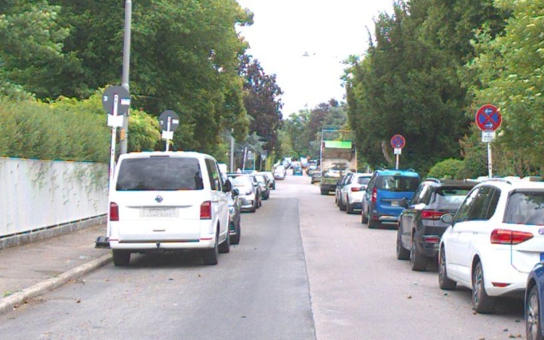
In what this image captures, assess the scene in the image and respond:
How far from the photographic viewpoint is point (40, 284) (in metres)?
15.2

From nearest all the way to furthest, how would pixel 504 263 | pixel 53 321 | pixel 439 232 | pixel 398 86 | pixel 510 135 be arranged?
pixel 53 321, pixel 504 263, pixel 439 232, pixel 510 135, pixel 398 86

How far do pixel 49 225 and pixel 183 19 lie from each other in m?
13.5

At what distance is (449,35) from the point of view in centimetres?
4587

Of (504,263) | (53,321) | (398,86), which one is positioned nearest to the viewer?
(53,321)

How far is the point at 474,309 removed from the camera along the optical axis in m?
13.6

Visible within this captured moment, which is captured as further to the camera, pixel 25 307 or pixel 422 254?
pixel 422 254

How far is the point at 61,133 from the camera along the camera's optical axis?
25401 mm

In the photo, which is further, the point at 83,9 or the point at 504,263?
the point at 83,9

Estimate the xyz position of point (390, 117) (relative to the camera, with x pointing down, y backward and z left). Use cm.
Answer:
(-269, -5823, -642)

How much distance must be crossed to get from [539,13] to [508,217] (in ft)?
38.2

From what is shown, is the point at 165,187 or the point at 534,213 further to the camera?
the point at 165,187

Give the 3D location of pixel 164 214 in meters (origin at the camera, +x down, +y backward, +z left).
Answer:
(0.73, -18.96, 1.86)

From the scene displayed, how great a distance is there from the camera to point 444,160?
57599mm

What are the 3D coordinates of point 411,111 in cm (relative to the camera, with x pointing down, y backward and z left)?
(-298, -5723, -745)

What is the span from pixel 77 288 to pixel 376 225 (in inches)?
746

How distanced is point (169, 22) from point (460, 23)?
40.6 feet

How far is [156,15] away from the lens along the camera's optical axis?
36782mm

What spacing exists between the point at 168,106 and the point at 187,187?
20.5 metres

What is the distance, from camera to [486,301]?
1326 centimetres

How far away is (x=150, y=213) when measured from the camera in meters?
19.0

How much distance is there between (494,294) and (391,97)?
45.0 meters

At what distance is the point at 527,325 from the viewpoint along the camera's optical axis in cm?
1230
